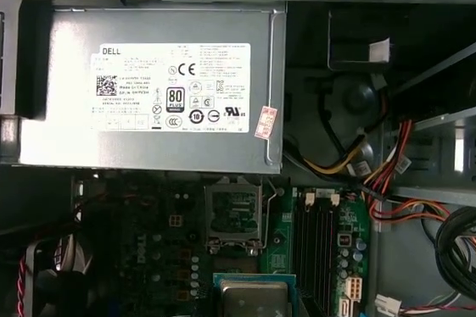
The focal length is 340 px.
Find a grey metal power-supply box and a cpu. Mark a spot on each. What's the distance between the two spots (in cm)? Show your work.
Grey metal power-supply box: at (148, 91), depth ≈ 16.1 cm
Cpu: at (251, 314), depth ≈ 14.9 cm
Difference in the image plane ≈ 11.4 cm
Depth difference = 16.1 − 14.9 = 1.2 cm
Total distance = √(difference in the image plane² + depth difference²) = √(11.4² + 1.2²) = 11.5 cm
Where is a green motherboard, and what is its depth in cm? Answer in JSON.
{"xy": [281, 227], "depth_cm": 29.6}
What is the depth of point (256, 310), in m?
0.149
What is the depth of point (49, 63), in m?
0.163
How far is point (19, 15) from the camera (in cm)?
15.3
